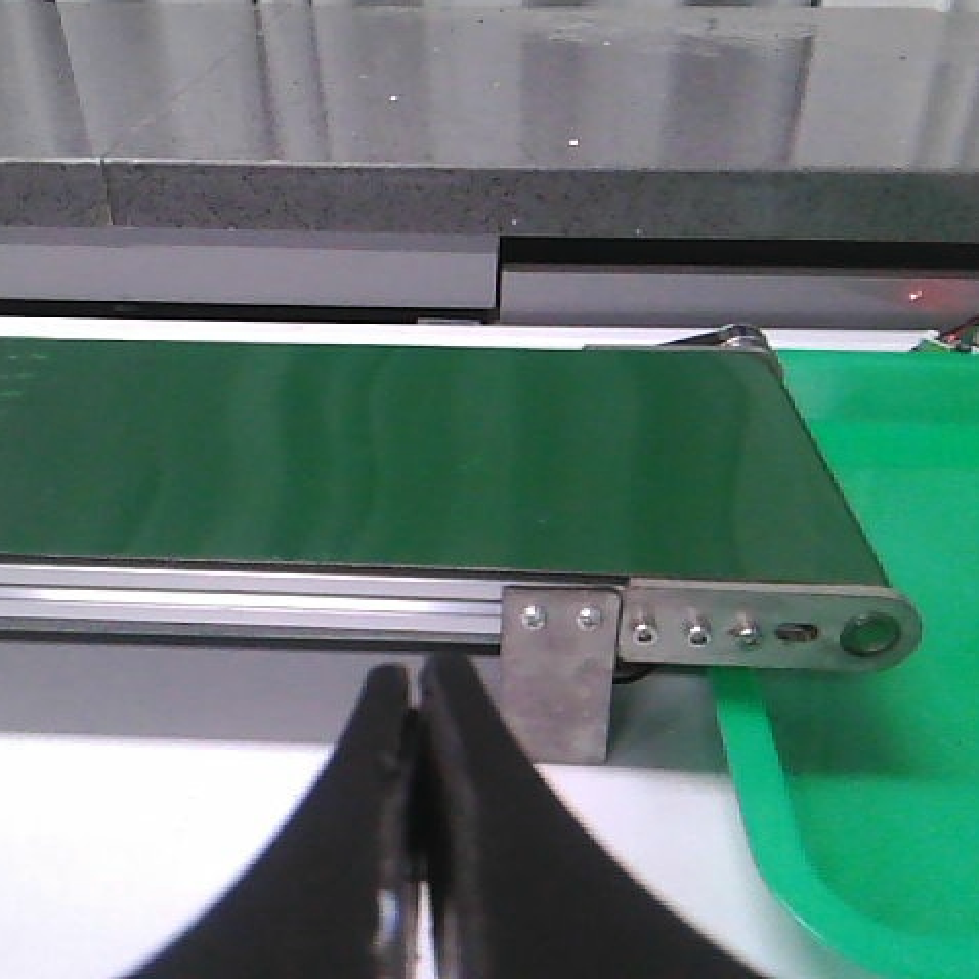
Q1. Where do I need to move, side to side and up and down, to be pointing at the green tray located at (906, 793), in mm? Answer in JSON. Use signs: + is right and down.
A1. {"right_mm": 144, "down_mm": 129}

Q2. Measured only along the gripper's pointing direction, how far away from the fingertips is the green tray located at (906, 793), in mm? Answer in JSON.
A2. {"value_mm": 154}

